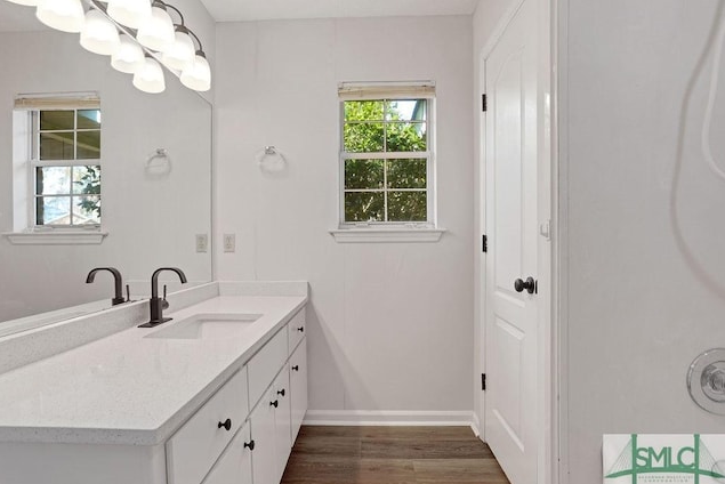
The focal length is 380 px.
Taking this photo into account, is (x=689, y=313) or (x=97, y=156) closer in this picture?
(x=689, y=313)

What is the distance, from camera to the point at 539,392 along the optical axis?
1.37 meters

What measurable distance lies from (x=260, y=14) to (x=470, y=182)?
165 centimetres

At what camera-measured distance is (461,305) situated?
7.77ft

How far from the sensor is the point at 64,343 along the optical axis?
1.24 m

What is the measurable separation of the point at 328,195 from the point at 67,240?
1358 millimetres

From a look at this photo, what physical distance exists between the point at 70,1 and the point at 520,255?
1908 millimetres

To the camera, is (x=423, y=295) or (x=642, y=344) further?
(x=423, y=295)

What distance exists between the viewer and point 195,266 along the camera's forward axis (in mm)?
2180

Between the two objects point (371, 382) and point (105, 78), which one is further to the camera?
point (371, 382)

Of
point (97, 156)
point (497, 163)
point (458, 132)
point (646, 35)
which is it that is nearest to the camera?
point (646, 35)

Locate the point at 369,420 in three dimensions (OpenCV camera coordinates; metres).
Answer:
(0.04, 1.12, 2.37)

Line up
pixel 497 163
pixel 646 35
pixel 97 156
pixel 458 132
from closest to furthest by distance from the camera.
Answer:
pixel 646 35
pixel 97 156
pixel 497 163
pixel 458 132

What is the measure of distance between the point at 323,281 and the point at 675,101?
73.0 inches

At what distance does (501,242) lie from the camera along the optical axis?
6.28ft

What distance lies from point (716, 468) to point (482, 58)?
2.02m

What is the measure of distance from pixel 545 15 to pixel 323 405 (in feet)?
7.44

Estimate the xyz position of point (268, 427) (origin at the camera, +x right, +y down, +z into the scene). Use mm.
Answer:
(-378, 748, 1525)

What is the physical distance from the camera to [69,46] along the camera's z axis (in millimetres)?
1312

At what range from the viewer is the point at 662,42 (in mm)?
1015

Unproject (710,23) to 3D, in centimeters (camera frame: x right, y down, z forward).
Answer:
(92, -58, 101)

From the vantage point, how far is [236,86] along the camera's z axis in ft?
7.83

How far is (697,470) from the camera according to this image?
1.01m
